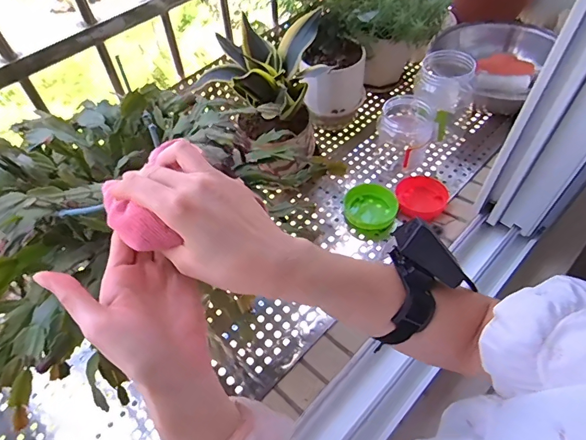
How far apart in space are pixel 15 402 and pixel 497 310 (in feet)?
1.462

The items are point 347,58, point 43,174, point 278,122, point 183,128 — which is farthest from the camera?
point 347,58

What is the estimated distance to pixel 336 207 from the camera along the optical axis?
75.0 centimetres

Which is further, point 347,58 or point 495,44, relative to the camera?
point 495,44

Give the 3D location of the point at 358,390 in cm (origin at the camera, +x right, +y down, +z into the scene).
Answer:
(7.9, 20.4, 49.9)

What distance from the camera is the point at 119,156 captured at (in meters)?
0.476

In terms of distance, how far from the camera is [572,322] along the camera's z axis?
0.322 m

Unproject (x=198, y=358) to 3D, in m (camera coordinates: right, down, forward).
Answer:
(-0.072, 0.105, 0.316)

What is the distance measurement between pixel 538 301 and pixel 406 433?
296 millimetres

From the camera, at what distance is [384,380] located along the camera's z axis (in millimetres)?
505

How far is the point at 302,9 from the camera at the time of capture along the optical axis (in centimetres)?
73.9

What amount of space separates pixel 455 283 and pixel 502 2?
3.072 ft

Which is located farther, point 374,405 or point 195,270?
point 374,405

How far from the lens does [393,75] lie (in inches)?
43.35

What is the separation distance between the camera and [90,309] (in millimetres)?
285

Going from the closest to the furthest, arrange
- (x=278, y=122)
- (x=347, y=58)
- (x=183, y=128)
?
1. (x=183, y=128)
2. (x=278, y=122)
3. (x=347, y=58)

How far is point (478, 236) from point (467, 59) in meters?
0.325

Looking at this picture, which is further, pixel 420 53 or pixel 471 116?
pixel 420 53

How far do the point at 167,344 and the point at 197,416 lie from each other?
0.184ft

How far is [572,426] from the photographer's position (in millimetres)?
286

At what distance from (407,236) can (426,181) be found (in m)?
0.428

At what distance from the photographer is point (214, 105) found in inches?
19.37

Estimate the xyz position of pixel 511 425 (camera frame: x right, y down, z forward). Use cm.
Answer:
(16.9, 15.9, 32.3)
